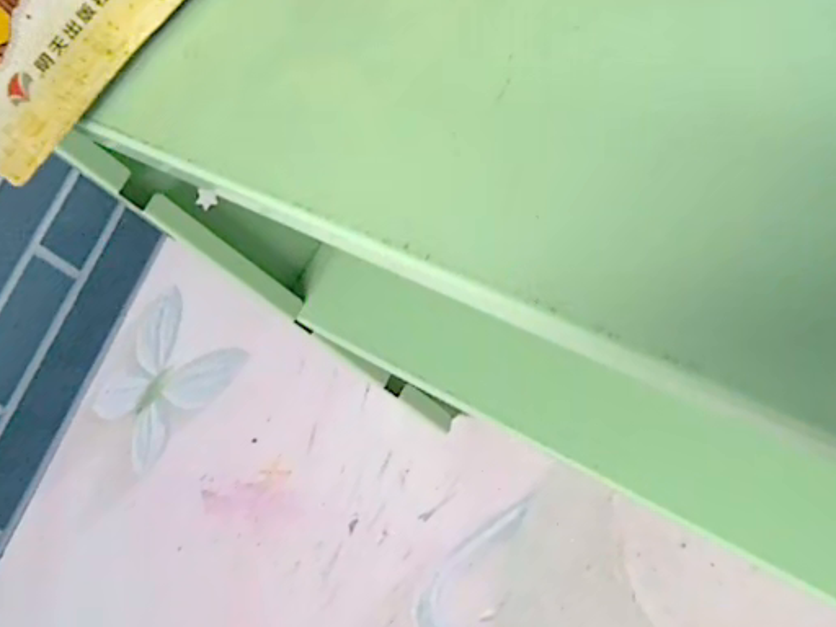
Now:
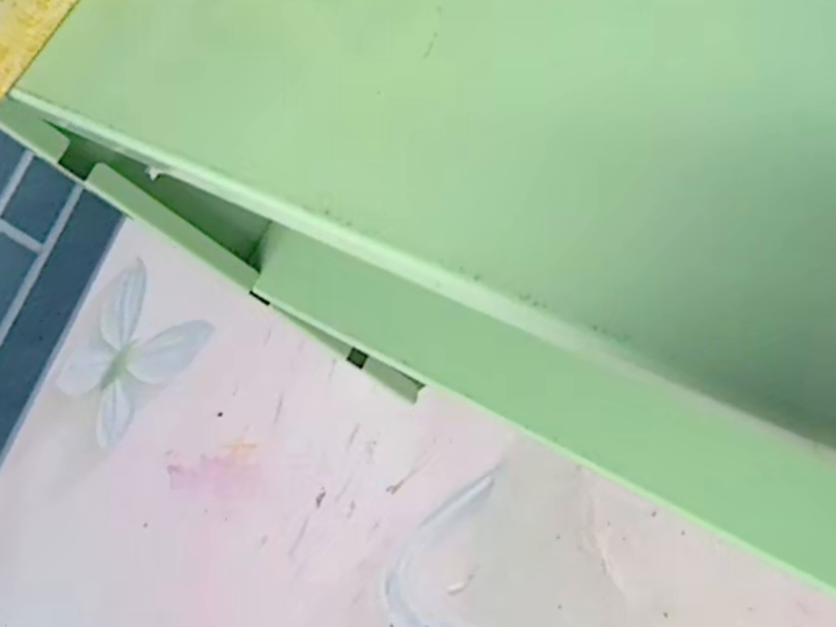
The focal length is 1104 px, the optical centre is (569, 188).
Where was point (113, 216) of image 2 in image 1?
[153, 243]
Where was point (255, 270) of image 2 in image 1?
[299, 298]
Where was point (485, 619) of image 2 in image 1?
out of view
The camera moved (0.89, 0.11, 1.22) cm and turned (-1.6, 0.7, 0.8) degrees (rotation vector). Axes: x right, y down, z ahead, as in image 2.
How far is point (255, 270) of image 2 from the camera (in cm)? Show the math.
Same point in image 1: (299, 298)
Lens distortion: small
Corrected for the turn = (299, 298) rotated by (1.6, -0.7, -0.8) degrees = (287, 271)
Shift in x = 287 - 255 = 32 px
Pixels from centre = 287 - 569 = -282 px
Depth = (focal length * move right - pixels from centre * move ahead) / shift = (1104 * 0.89 - (-282) * 1.22) / 32 = (982.56 - (-344.04)) / 32 = 1326.6 / 32 = 41.5 cm
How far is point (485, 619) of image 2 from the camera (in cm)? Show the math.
Same point in image 1: out of view, so can't triangulate
Estimated depth ≈ 45.1 cm
